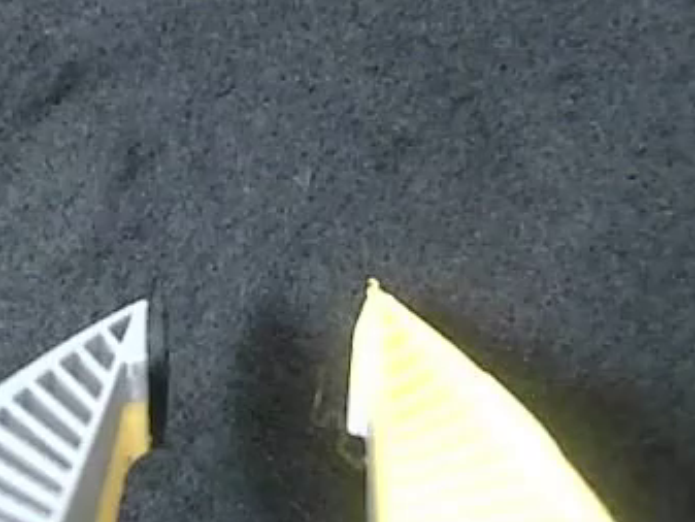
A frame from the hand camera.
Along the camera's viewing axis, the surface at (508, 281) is 138 mm out.
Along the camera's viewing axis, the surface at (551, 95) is 139 mm out.
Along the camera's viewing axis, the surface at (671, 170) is 138 mm out.
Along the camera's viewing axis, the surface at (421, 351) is 116 mm out.
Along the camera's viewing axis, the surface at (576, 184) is 138 mm out.
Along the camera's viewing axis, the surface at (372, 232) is 139 mm out.
